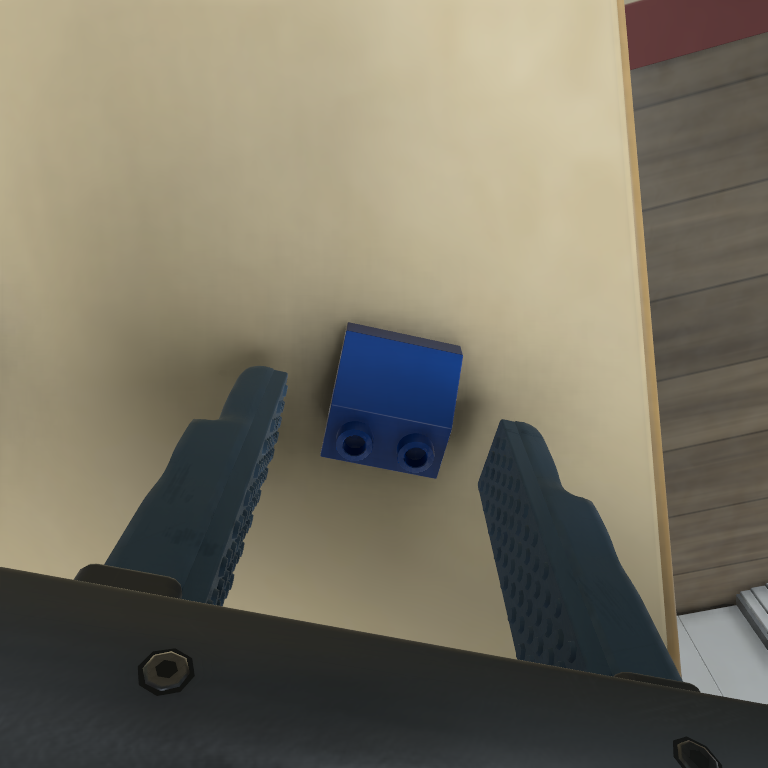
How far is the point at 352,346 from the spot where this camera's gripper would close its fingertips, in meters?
0.024

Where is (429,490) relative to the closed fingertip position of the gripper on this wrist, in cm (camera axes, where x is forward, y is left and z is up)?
(3.8, -1.3, -2.1)

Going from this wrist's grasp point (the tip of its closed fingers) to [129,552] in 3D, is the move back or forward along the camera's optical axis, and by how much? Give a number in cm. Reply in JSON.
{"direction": "back", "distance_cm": 6.9}

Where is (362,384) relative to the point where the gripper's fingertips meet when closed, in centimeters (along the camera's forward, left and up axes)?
(0.7, 0.6, 1.1)

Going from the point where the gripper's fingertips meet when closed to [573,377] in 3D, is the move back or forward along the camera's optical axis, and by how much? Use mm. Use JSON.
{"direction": "forward", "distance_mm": 22}

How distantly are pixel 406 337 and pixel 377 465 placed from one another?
3.5 centimetres

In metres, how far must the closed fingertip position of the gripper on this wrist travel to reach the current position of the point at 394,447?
0.011

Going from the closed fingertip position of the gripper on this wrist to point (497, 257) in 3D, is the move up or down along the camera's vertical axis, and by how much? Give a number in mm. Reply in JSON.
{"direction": "up", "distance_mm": 44}

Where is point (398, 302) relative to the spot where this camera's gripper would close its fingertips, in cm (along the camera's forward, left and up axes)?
(1.3, -0.3, 3.3)

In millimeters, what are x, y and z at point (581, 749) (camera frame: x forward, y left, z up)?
(58, -18, -34)

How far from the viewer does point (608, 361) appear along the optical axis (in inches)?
6.79

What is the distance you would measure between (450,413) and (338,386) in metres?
0.030

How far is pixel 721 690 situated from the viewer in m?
1.060

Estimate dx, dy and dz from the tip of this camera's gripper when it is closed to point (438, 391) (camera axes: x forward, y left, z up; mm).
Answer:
(9, -13, 9)

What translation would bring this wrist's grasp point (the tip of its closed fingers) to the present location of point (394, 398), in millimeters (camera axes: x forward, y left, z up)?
(7, -2, 8)

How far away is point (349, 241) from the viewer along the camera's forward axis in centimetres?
15.9

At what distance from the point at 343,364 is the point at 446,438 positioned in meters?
0.033

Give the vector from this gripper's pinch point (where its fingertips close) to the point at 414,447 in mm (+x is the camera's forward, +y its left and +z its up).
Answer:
(5, -7, -5)

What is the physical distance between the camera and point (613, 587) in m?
0.100

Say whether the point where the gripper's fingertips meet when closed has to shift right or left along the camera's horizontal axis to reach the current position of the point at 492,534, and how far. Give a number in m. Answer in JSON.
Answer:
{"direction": "right", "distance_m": 0.023}
